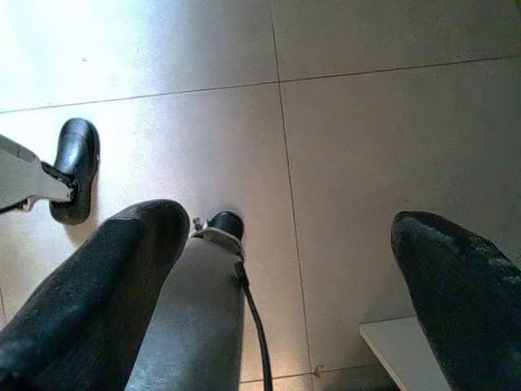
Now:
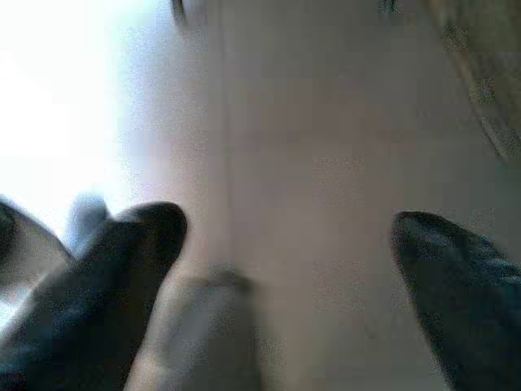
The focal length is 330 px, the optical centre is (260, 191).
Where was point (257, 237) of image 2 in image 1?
[325, 179]
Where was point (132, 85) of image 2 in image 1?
[182, 33]
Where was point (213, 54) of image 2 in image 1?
out of view
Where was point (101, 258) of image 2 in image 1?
on the gripper
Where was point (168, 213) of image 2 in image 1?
on the gripper
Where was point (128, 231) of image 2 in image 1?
on the gripper
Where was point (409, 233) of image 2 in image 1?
on the gripper
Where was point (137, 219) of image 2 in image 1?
on the gripper
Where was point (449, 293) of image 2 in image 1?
on the gripper
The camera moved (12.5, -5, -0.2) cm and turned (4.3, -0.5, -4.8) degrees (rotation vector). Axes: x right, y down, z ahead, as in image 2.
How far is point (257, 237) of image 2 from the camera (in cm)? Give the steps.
Same point in image 1: (325, 179)
Lens distortion: small
Without the rotation = (325, 179) rotated by (-4.3, 0.5, 4.8) degrees = (328, 209)
Disparity in x = 328 − 257 = 71 px
Pixels from centre = 328 − 260 = 68 px
Depth = (focal length × move right − pixels from centre × move ahead) ÷ disparity = (330 × 12.5 − 68 × (-0.2)) ÷ 71 = (4125 − (-13.6)) ÷ 71 = 4138.6 ÷ 71 = 58.3 cm
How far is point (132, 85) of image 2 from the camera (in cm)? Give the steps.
Same point in image 1: (182, 33)
Lens distortion: small
Without the rotation = (182, 33) rotated by (-4.3, 0.5, 4.8) degrees = (200, 57)
Disparity in x = 200 − 132 = 68 px
Pixels from centre = 200 − 260 = -60 px
Depth = (focal length × move right − pixels from centre × move ahead) ÷ disparity = (330 × 12.5 − (-60) × (-0.2)) ÷ 68 = (4125 − 12) ÷ 68 = 4113 ÷ 68 = 60.5 cm
